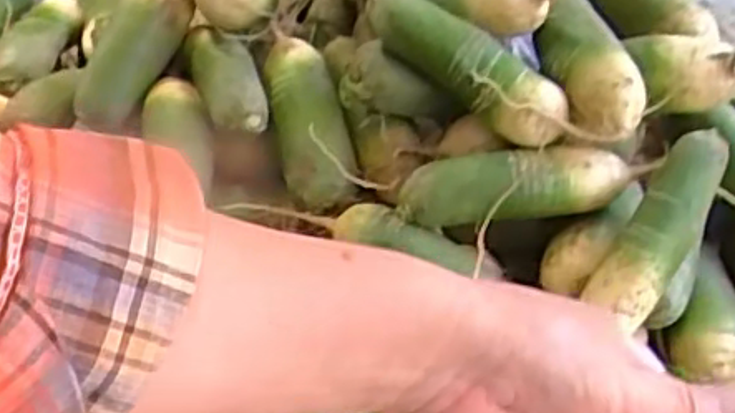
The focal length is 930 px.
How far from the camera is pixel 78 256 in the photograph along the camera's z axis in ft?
0.810

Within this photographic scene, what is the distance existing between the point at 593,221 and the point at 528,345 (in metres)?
0.454

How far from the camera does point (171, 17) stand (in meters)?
0.826

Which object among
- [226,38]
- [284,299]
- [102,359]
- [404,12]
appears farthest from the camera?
[226,38]

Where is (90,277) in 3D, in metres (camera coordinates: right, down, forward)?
(-0.075, 0.019, 0.248)

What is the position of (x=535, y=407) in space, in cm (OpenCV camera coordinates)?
(5.7, 6.9, 31.9)

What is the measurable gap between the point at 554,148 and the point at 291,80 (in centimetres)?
23.0

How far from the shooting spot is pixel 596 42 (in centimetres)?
72.0

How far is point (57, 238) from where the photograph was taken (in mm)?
244

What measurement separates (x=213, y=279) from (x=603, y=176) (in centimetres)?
50.3

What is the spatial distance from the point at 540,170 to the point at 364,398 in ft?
1.449

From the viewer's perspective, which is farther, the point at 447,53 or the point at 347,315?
the point at 447,53

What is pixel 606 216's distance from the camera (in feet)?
2.449

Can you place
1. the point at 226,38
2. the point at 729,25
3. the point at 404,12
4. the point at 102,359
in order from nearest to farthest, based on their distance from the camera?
the point at 102,359
the point at 404,12
the point at 226,38
the point at 729,25

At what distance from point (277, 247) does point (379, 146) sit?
1.663 feet

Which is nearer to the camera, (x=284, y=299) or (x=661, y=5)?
(x=284, y=299)

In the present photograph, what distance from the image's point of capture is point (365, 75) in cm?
75.0

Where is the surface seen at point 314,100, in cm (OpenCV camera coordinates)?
(-4.5, -9.0, 78.5)

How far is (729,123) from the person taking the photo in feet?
2.573

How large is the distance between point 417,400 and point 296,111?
1.636ft

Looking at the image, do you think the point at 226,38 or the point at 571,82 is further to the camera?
the point at 226,38

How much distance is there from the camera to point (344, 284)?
0.976 feet

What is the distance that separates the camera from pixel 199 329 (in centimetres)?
26.8
